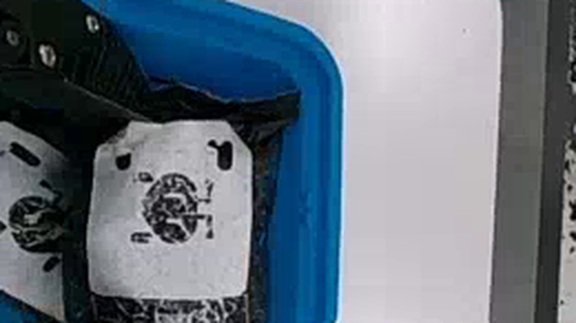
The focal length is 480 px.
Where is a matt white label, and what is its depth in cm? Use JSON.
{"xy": [169, 226], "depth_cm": 16.7}
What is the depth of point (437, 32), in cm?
31.8
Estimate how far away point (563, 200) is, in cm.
160.8
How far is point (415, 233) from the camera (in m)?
0.31
